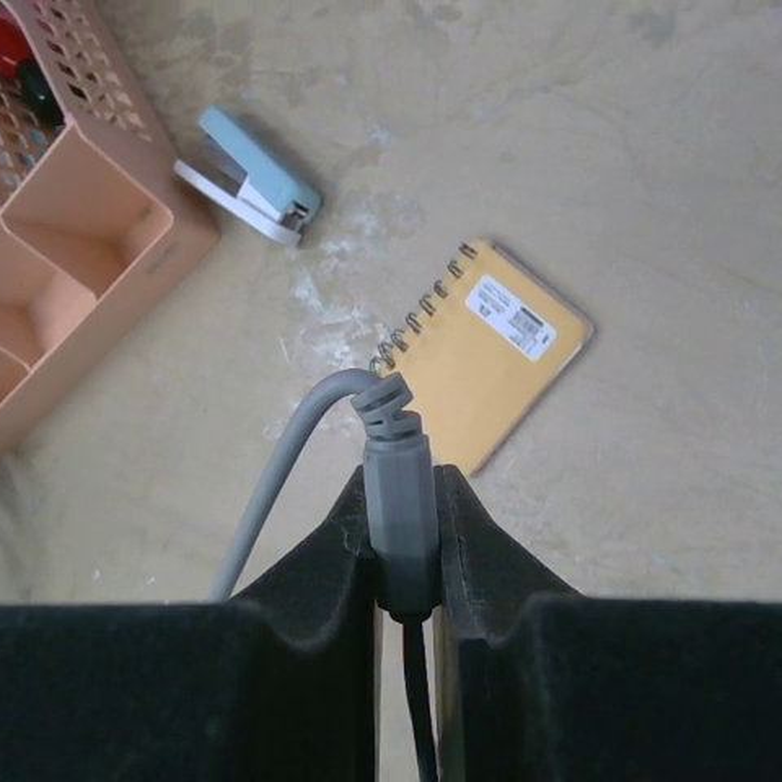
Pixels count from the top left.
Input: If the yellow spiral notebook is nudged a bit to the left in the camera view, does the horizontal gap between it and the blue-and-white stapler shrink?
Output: yes
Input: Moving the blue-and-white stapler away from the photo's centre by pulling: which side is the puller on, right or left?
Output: left
